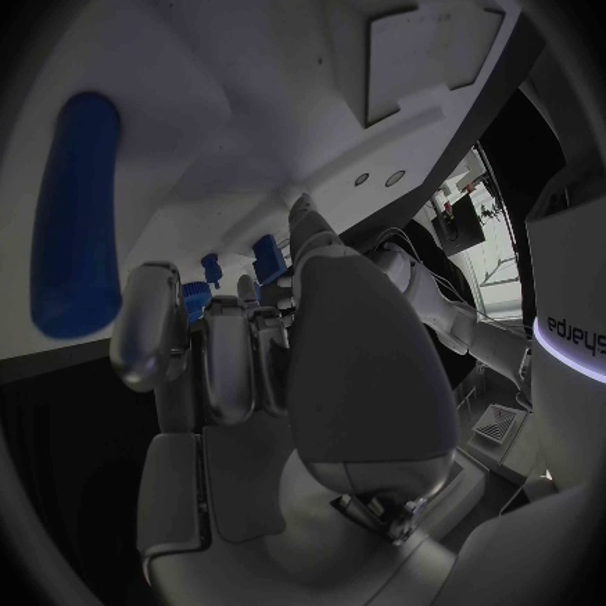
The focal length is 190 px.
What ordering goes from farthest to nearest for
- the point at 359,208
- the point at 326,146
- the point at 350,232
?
the point at 350,232, the point at 359,208, the point at 326,146

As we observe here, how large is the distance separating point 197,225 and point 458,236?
73.29 inches

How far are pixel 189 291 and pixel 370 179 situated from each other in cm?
18.3

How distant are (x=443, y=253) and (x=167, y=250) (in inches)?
65.75

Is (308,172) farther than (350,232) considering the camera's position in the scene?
No

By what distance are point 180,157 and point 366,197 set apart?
181 mm

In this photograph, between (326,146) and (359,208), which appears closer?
(326,146)

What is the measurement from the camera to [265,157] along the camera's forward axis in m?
0.083

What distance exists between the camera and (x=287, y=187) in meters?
0.115

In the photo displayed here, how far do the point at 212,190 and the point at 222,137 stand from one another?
1.09 inches

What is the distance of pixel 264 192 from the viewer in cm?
10.7

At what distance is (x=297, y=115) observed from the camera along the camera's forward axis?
0.068m

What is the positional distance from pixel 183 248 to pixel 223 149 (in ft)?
0.228

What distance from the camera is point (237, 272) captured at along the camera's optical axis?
0.687ft

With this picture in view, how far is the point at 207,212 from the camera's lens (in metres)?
0.094

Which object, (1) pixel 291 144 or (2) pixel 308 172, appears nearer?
(1) pixel 291 144

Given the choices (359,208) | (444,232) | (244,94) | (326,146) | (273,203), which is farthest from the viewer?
(444,232)

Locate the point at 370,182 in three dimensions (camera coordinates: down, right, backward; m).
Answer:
(-0.088, 0.063, -0.150)

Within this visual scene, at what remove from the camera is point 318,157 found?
10.2 centimetres

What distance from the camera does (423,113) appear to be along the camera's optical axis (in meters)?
0.086

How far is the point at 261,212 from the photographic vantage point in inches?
4.83

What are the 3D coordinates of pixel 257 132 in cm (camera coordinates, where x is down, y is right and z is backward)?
(-6.0, -2.0, -6.7)

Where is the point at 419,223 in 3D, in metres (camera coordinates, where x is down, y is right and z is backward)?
(-0.493, 0.930, -1.258)
